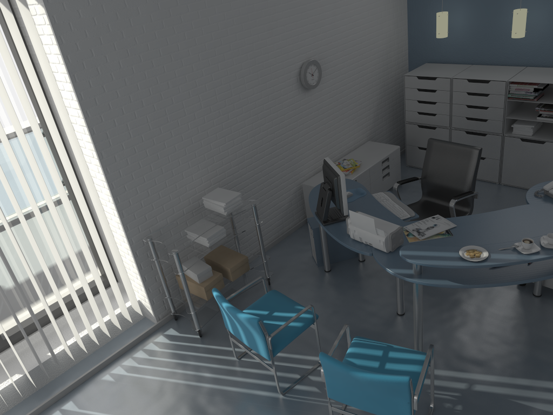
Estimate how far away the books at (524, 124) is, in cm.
495.5
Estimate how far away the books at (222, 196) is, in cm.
390.0
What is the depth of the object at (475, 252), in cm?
280.0
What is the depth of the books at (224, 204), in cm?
390.7
